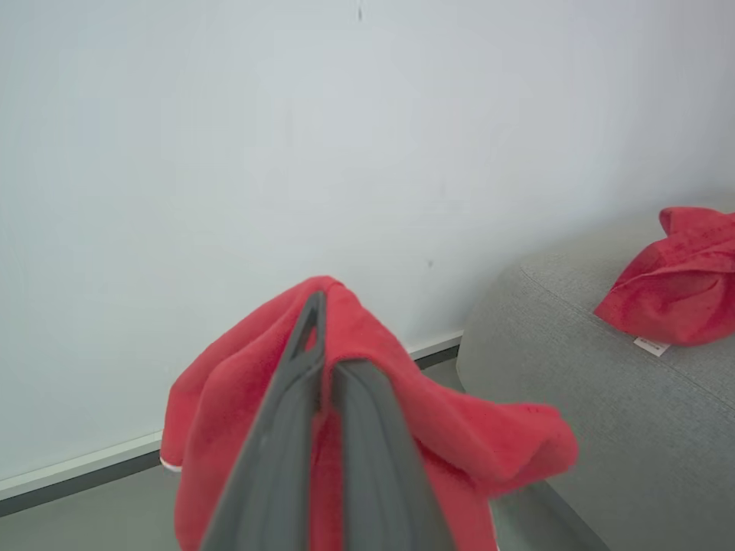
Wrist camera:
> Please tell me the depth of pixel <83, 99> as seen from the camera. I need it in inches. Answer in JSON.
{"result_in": 12.3}
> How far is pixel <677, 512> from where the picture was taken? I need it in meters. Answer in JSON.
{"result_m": 0.352}
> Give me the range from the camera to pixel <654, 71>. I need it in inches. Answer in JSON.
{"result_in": 27.3}
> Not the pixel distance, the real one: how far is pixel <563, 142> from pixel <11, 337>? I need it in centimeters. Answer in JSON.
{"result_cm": 86.5}
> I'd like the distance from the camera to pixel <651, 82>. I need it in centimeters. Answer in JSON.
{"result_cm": 70.6}
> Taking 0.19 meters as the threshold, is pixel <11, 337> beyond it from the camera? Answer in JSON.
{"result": true}
